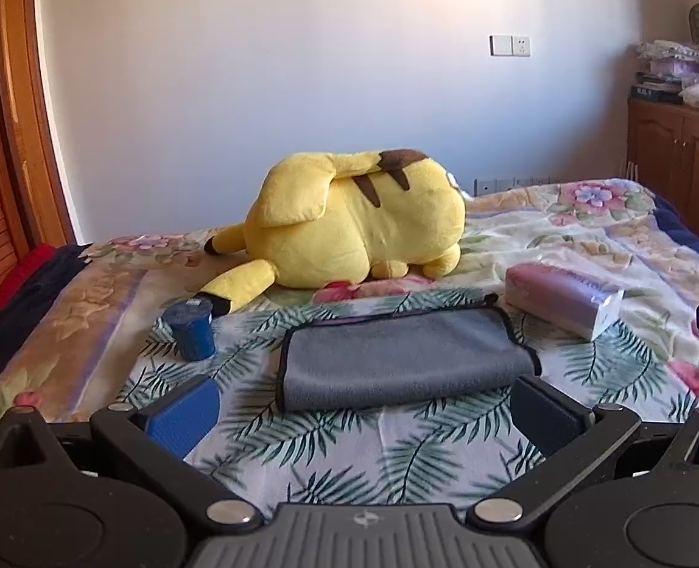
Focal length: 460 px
Let me know the depth of point (455, 269).
Answer: I'd estimate 0.799 m.
Am I right that point (257, 159) is closer to the camera than point (509, 216), or not? (yes/no)
Answer: no
Point (238, 355) or point (670, 451), which one's closer?
Answer: It's point (670, 451).
is point (285, 358) further away than 0.2 m from cam
(yes/no)
Answer: yes
Is the separation between point (499, 167) and the camera under 2.4 m? (yes/no)
Answer: yes
